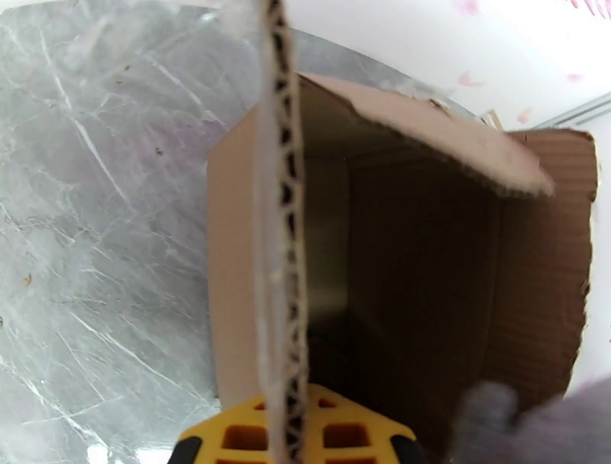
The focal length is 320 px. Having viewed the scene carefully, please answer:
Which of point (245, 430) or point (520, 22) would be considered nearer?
point (245, 430)

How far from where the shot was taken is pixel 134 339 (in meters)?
0.252

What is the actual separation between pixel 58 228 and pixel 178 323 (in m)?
0.149

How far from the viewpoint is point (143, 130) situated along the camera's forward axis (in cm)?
28.8

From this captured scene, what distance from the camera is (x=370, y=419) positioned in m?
0.067

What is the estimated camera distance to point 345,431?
2.69 inches

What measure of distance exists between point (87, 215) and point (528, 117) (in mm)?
876

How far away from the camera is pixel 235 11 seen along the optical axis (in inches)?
14.30

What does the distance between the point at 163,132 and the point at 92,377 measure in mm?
252

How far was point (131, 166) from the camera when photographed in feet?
0.913

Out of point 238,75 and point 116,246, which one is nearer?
point 116,246

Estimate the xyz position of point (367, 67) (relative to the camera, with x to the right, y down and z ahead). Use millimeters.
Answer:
(114, -280, 460)

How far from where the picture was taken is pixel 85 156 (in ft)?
0.842

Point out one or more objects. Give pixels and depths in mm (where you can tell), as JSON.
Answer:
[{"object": "box", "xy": [428, 251]}, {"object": "table", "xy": [100, 229], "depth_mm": 255}]

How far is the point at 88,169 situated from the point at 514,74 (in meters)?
0.708

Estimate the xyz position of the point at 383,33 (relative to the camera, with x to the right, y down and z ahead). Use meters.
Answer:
(0.134, -0.323, 0.409)

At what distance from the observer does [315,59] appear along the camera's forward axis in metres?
0.411
